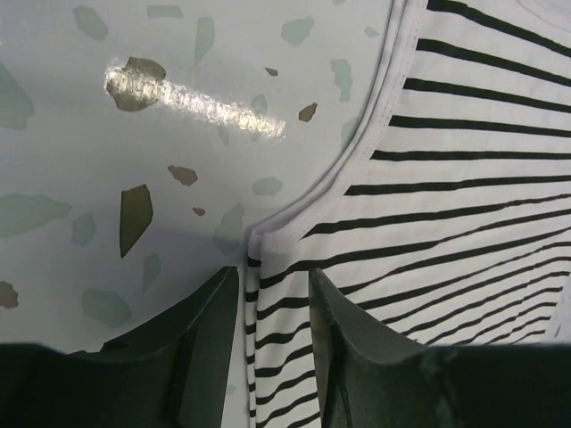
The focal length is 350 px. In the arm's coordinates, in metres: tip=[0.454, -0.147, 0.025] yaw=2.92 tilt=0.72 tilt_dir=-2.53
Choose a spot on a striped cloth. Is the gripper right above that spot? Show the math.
Striped cloth: at (437, 223)
Where the gripper would land: (260, 264)
Offset right in the image ≈ 0.129 m
Offset up in the image ≈ -0.005 m, ignoring height (the point only appears above the landing spot because of the viewpoint)
Image right, in the arm's axes = (cos(yaw), sin(yaw)) = (cos(2.92), sin(2.92)) = (-0.976, 0.220)
Image up, in the arm's axes = (-sin(yaw), cos(yaw)) = (-0.220, -0.976)
Move = offset right × image right + offset up × image up = 0.129 × (-0.976, 0.220) + (-0.005) × (-0.220, -0.976) = (-0.125, 0.033) m
Goal = tip + move = (0.454, -0.147) + (-0.125, 0.033) = (0.329, -0.114) m
Distance to move = √((-0.125)² + 0.033²) = 0.129 m
Lined up (within 0.02 m)? 0.129 ≥ 0.02, so no
